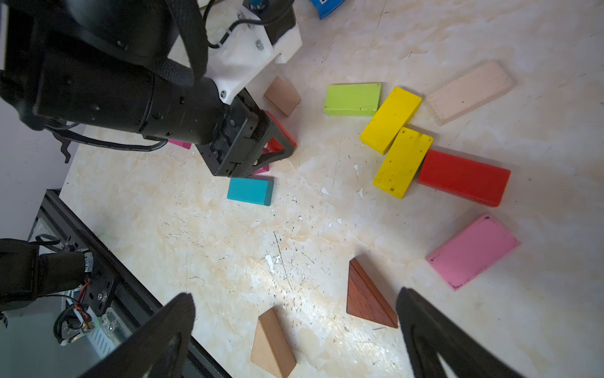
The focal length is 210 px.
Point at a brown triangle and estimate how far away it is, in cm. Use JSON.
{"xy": [368, 305], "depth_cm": 18.3}
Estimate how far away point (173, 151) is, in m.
0.373
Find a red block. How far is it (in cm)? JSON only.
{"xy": [464, 177], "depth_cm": 18.4}
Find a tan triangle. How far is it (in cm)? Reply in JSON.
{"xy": [271, 352], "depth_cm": 21.0}
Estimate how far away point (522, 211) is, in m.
0.176
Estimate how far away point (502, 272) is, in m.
0.174
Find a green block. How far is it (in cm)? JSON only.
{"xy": [351, 99], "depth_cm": 24.0}
